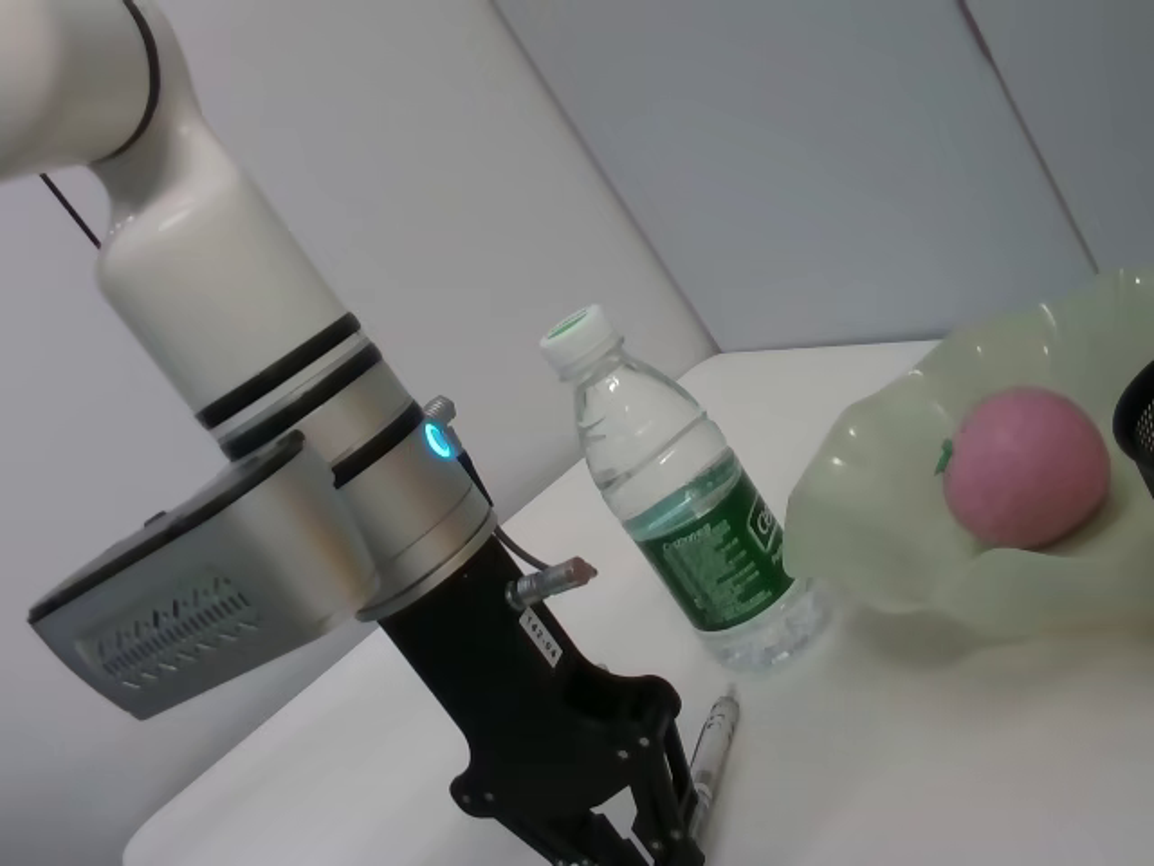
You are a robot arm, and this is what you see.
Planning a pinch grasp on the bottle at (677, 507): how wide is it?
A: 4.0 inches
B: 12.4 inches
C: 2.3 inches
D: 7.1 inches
C
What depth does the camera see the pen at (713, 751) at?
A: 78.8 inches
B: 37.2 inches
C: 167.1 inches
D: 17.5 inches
D
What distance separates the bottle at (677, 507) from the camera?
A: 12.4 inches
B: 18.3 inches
B
